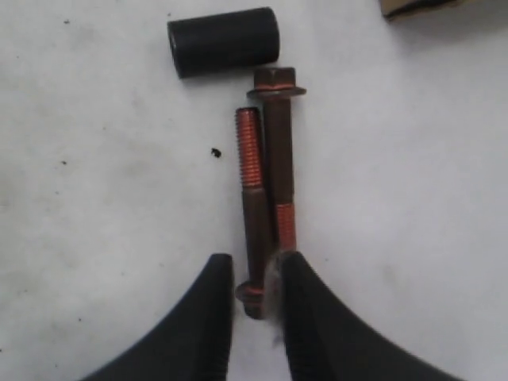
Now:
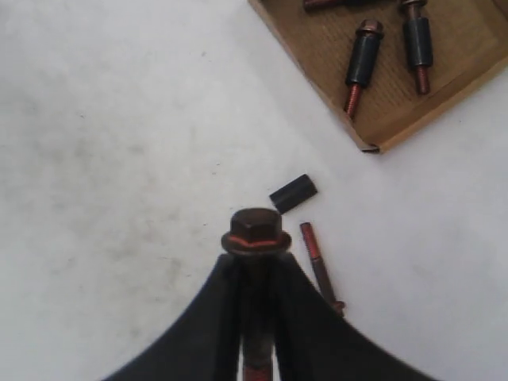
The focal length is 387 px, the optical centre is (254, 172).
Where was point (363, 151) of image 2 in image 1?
[387, 14]
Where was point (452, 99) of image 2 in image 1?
out of view
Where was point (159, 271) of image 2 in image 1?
out of view
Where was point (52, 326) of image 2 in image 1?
out of view
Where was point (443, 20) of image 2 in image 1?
out of view
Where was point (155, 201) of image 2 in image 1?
out of view
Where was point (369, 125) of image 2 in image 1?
out of view
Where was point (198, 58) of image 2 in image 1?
out of view
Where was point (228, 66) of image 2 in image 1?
out of view
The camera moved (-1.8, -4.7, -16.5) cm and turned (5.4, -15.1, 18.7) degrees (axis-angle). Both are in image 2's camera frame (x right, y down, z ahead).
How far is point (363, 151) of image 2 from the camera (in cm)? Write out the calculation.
Same point in image 1: (387, 14)
Lens distortion: small
With the camera's turn undone = (387, 14) rotated by (-5.4, 15.1, -18.7) degrees = (445, -14)
Parallax in y = -14 - 151 = -165 px
Pixels from centre = -14 - 172 = -186 px
Depth = (focal length * move down - pixels from centre * move ahead) / parallax = (387 * (-4.7) - (-186) * (-16.5)) / (-165) = (-1818.9 - 3069) / (-165) = -4887.9 / (-165) = 29.6 cm
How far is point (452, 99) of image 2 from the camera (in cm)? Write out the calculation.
Same point in image 1: out of view, so can't triangulate
Depth ≈ 26.0 cm
